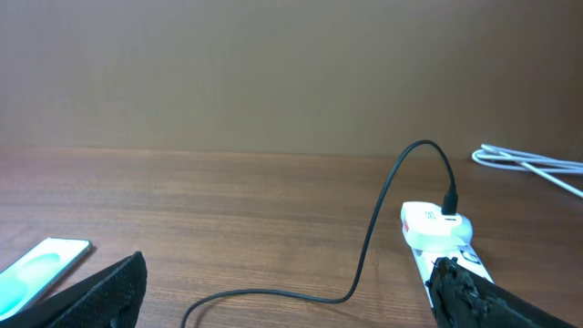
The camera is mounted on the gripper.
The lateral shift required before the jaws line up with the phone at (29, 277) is 12 inches left.
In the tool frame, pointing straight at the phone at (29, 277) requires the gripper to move down.
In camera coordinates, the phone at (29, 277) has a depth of 13 inches.
